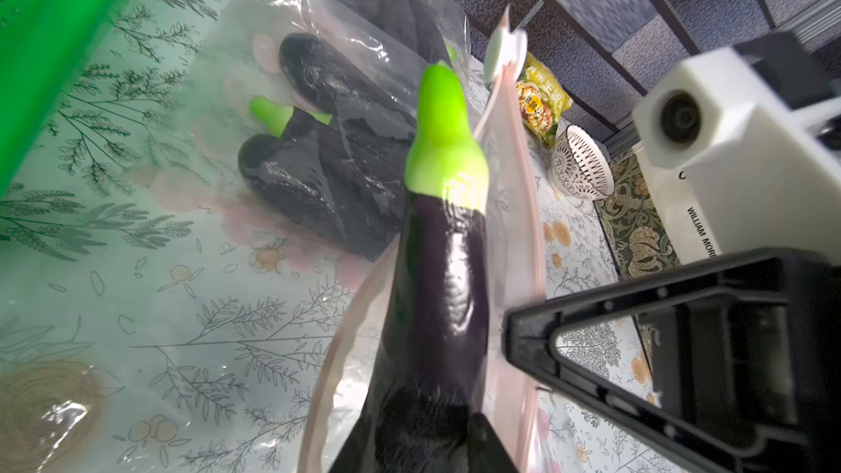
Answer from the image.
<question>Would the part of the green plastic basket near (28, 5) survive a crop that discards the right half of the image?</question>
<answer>yes</answer>
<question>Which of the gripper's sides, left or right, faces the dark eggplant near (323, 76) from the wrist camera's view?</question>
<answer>left</answer>
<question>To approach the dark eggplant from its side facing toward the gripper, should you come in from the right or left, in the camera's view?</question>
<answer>right</answer>
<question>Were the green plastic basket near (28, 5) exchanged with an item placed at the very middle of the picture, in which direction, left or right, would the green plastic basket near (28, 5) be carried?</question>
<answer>right</answer>
